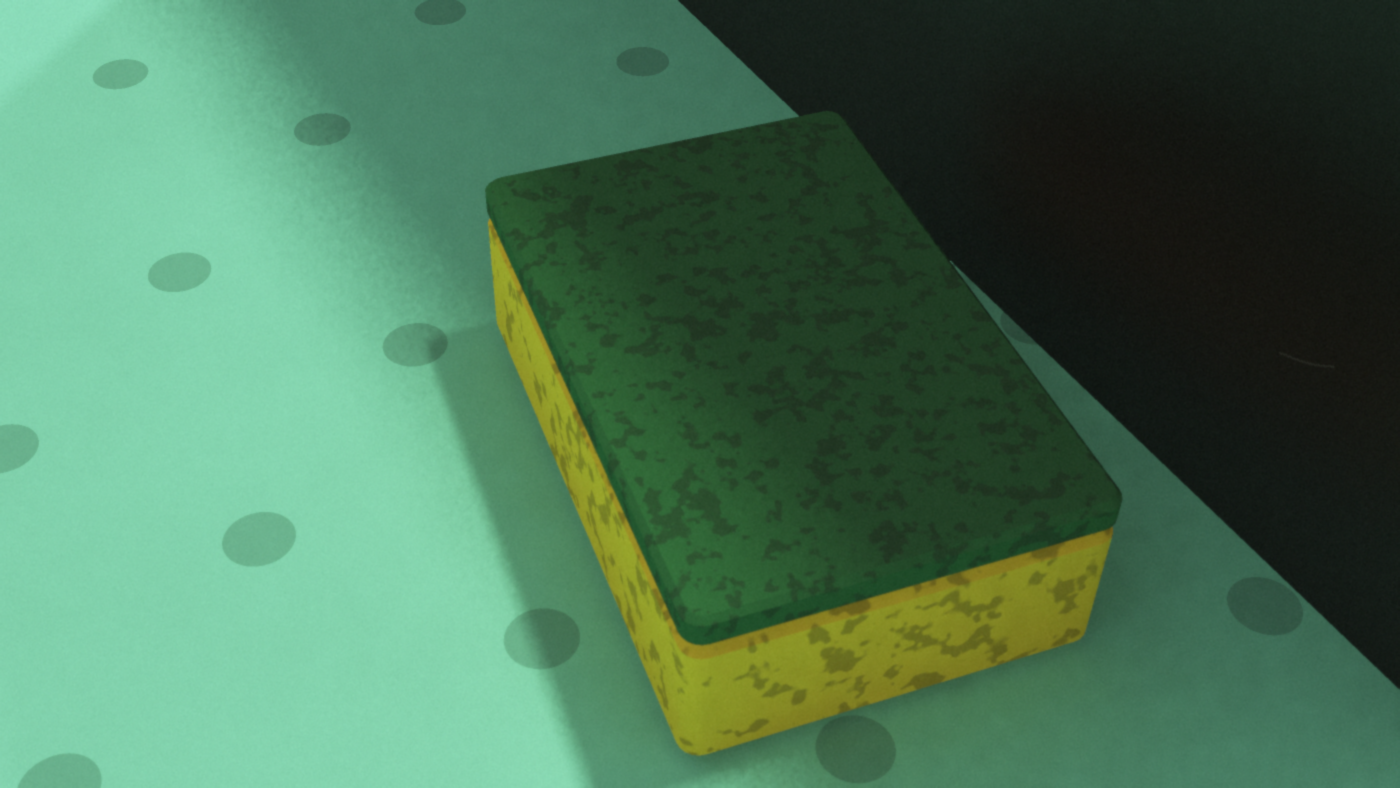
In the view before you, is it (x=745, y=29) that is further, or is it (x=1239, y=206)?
(x=745, y=29)

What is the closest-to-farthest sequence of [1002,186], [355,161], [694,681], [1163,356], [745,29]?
[694,681] < [1163,356] < [1002,186] < [355,161] < [745,29]

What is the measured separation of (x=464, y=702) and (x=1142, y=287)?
4.96 inches

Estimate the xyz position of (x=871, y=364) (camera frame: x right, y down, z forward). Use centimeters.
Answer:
(2.6, -0.4, 25.5)

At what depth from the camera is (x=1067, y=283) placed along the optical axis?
292 mm

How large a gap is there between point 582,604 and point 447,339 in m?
0.066

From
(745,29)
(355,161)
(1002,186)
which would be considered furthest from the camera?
(745,29)

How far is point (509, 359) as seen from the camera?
0.989ft

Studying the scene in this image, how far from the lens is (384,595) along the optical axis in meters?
0.262

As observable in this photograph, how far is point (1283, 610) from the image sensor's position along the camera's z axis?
263 mm

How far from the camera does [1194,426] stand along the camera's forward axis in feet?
0.901

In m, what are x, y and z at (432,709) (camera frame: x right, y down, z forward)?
(-0.039, 0.046, 0.247)

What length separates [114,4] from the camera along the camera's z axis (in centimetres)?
38.4

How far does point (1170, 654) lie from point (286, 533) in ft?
0.457

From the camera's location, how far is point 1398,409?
9.20 inches

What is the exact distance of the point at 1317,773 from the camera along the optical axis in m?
0.242

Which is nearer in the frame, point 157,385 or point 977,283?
point 157,385

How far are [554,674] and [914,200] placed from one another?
126 mm

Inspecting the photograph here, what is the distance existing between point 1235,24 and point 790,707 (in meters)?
0.114

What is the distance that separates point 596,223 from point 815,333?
44 millimetres

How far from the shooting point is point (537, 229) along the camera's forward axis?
276 mm

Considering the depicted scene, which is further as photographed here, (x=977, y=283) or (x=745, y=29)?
(x=745, y=29)

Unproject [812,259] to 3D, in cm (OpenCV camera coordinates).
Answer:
(1.8, -2.2, 27.2)
